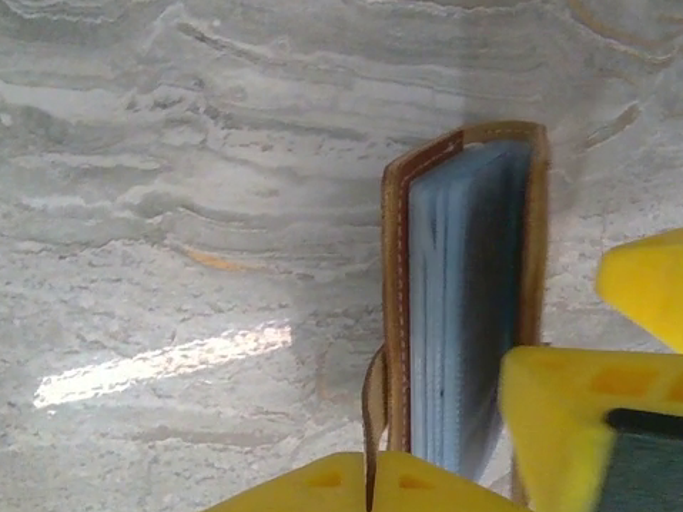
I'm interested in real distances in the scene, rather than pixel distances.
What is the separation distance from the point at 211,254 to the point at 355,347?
2.20 inches

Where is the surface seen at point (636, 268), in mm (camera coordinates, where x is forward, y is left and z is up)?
(154, -83, -4)

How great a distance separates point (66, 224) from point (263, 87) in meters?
0.060

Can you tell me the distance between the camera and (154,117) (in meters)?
0.141

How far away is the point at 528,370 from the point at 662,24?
0.462 ft

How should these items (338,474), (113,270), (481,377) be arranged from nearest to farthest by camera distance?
(338,474)
(113,270)
(481,377)

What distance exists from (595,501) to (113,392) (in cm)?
12.9

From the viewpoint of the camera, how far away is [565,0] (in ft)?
0.546

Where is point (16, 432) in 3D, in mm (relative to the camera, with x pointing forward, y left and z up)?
(154, 89, -49)

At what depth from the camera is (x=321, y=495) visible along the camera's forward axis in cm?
7.3

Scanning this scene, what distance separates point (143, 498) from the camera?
173 millimetres

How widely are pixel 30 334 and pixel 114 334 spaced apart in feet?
0.067

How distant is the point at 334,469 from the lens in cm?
8.1

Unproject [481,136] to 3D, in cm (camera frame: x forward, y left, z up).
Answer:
(17.2, -4.3, 3.7)

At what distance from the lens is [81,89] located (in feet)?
0.439

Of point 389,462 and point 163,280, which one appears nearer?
point 389,462

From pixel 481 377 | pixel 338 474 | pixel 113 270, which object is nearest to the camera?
pixel 338 474

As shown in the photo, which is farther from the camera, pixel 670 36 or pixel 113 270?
pixel 670 36

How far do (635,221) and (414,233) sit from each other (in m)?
0.100

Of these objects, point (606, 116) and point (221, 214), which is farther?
point (606, 116)

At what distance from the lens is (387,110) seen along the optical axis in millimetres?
159

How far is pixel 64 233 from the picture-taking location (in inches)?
5.60

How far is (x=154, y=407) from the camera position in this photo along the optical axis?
16.4 centimetres
